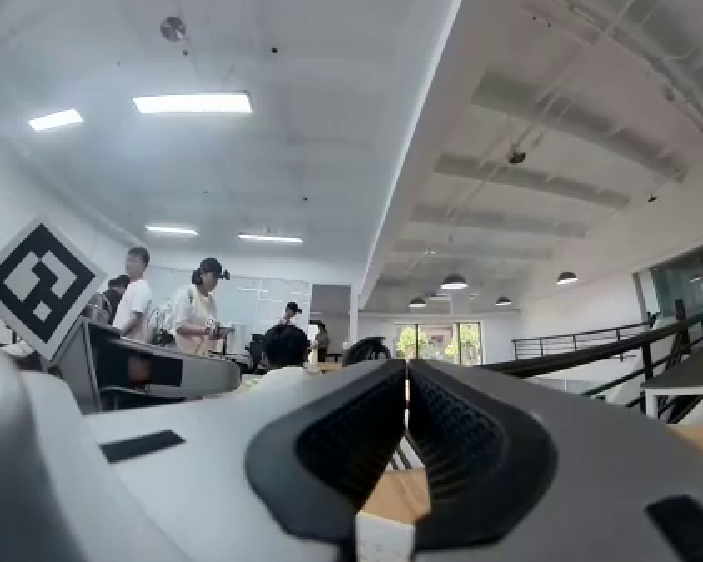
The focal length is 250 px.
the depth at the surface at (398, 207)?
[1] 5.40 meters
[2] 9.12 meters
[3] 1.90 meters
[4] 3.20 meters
3
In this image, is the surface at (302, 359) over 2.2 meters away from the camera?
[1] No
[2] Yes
1
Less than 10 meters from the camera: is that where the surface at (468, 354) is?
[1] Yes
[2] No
1
